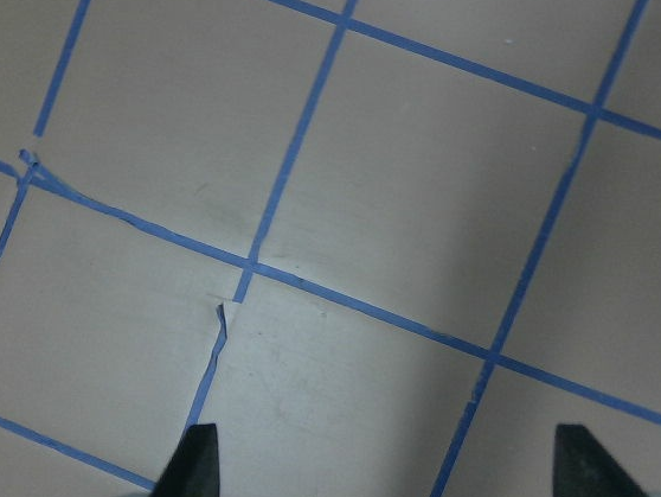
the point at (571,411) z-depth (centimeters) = 50.2
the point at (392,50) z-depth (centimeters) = 49.9
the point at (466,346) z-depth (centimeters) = 50.8
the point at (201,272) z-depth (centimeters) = 52.9
